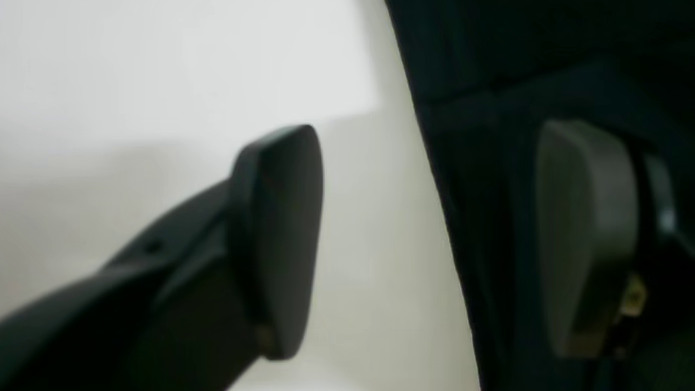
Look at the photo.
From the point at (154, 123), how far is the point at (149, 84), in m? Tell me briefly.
The point at (154, 123) and the point at (149, 84) are 0.014 meters apart.
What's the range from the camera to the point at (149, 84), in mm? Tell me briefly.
Along the camera's viewing axis, the point at (149, 84) is 214 millimeters out.
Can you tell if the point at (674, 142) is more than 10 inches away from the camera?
nope
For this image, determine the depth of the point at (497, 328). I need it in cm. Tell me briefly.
The camera is separated from the point at (497, 328) by 16.7 centimeters.
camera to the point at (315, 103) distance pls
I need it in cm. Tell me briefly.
From where the picture was taken, the point at (315, 103) is about 18.3 centimeters away.
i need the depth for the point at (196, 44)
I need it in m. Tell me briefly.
Looking through the camera, the point at (196, 44) is about 0.200 meters away.
